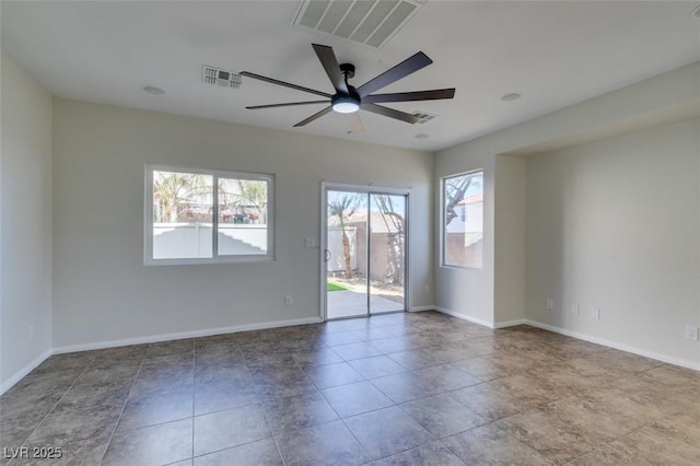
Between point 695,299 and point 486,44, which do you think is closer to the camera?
point 486,44

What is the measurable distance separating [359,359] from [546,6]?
3324 millimetres

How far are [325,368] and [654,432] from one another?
8.24ft

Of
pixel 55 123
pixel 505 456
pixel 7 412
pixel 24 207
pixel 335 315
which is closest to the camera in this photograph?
pixel 505 456

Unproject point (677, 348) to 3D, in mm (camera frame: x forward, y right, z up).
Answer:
(3312, 3348, -1179)

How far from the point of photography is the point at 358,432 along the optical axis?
7.12 feet

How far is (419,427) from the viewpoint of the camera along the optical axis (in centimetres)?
223

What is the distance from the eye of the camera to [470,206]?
5133 millimetres

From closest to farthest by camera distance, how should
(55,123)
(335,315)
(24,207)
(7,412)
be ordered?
(7,412), (24,207), (55,123), (335,315)

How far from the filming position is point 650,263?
352 centimetres

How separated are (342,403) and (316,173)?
3.23m

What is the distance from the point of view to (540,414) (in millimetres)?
2402

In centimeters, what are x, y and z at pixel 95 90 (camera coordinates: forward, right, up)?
(335, -262, 147)

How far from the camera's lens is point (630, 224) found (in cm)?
369

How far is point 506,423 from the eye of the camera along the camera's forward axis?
228cm

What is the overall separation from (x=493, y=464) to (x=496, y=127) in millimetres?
3939

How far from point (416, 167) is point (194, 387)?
4.52m

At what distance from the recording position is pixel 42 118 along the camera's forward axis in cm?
329

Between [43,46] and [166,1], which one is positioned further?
[43,46]

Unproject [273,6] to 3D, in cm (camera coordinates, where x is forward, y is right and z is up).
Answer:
(209, -49, 147)

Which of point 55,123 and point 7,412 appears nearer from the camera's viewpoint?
point 7,412

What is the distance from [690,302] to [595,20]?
2930mm

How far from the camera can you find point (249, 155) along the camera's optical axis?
14.6 feet
